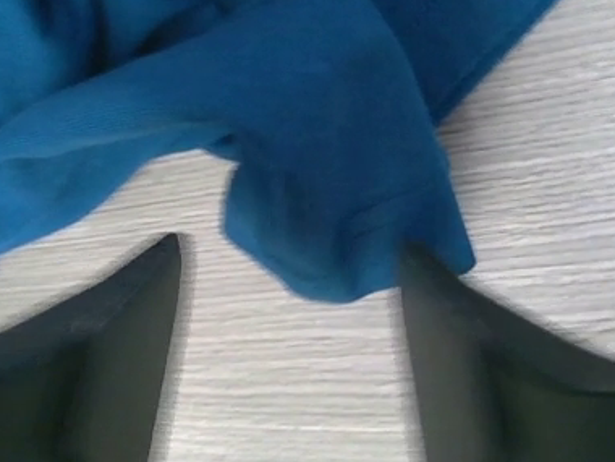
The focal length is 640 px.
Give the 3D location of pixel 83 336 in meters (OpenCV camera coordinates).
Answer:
(-0.030, 0.014, 0.086)

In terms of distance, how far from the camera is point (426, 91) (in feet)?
0.527

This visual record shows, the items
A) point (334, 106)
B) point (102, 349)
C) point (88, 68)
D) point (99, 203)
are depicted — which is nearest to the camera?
point (102, 349)

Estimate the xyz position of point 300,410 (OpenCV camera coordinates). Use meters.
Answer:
(-0.003, 0.061, 0.223)

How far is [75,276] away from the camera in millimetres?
225

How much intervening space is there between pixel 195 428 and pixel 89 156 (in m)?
0.123

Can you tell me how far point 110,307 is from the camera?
9.9 centimetres

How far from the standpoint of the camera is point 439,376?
0.109 metres

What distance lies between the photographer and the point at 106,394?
0.093m

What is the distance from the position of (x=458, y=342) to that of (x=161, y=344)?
0.061m

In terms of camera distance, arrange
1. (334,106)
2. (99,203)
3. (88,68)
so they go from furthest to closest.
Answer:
(99,203) > (88,68) > (334,106)

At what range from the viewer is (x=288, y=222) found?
5.56 inches

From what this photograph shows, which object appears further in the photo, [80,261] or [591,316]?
[80,261]

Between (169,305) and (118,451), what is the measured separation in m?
0.038

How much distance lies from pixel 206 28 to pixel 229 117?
4.6 cm

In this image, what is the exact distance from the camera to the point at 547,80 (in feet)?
0.504

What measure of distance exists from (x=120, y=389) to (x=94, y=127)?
2.36 inches

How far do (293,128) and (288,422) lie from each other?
13.0 cm

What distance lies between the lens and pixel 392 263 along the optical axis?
0.494ft

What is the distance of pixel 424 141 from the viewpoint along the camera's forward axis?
13.7 cm

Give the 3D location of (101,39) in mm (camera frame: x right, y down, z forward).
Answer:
(-52, -48, 155)

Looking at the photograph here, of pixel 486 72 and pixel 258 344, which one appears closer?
pixel 486 72

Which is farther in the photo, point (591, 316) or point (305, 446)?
point (305, 446)
